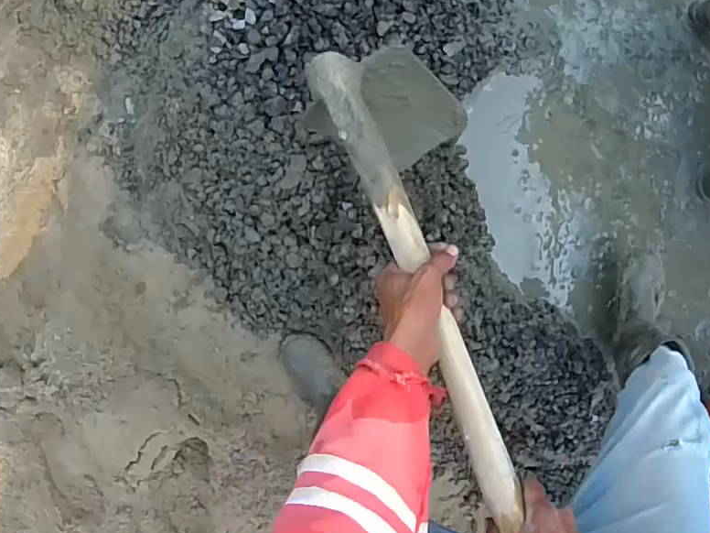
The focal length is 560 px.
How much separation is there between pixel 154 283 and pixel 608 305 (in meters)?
1.04

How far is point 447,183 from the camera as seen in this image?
1065 mm

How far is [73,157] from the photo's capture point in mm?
1252

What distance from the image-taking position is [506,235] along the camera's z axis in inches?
45.57

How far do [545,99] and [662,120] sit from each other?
329mm

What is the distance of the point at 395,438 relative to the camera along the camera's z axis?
0.46m

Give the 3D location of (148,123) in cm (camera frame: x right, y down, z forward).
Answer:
(-46.1, -31.3, 116.0)

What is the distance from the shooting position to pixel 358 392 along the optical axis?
1.560 ft

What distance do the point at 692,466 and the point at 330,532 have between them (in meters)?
0.43

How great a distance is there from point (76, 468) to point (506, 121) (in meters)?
1.26

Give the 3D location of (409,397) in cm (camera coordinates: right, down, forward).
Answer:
(4.6, 11.3, 47.3)

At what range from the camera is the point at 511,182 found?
114.9cm

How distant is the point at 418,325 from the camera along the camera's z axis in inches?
20.47

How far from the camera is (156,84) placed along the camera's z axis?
3.693 feet

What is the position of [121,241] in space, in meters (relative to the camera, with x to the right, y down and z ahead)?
(-0.550, -0.059, 1.241)

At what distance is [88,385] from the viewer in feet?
3.54
